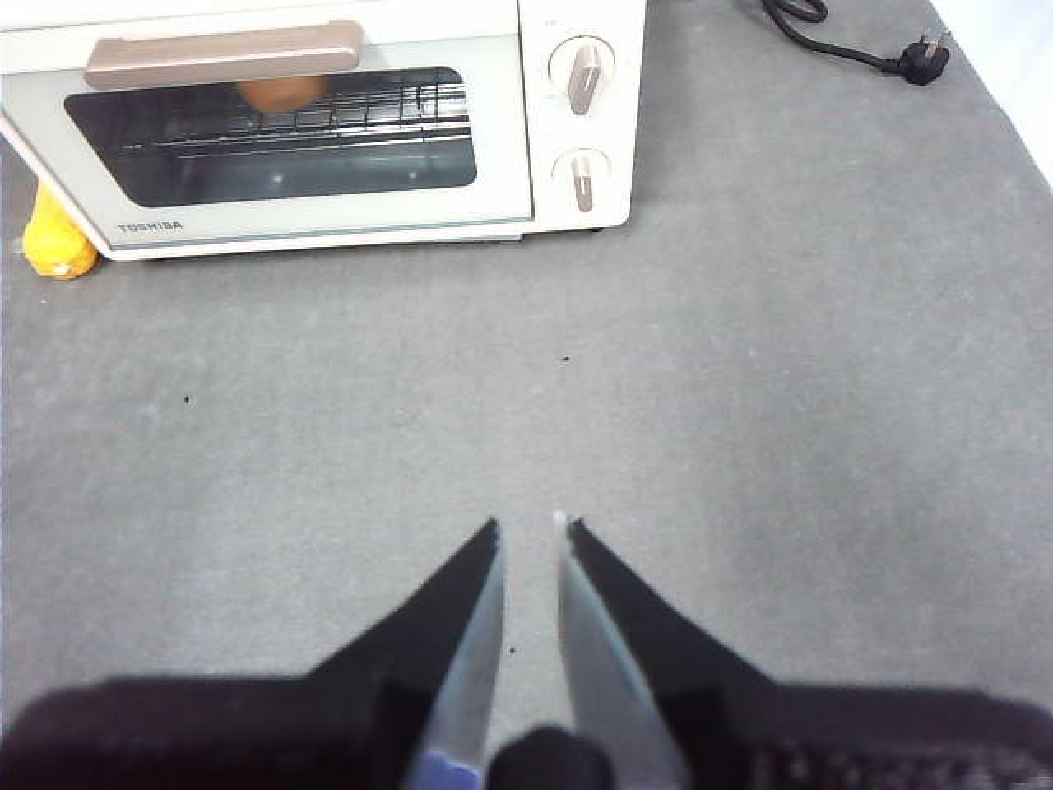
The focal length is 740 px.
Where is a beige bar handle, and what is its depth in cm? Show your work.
Location: (224, 55)
Endpoints: (87, 67), (362, 45)
Size in the image = sqrt((362 - 87)**2 + (67 - 45)**2) = 276 px
Actual size ~ 13.6 cm
Distance = focal length * actual size / size in the image = 740 * 13.6 / 276 = 36.5 cm
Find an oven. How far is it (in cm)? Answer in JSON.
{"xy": [315, 116], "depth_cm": 42.8}
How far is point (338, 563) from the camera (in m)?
0.43
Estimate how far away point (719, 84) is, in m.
0.63
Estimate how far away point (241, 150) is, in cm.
44.6
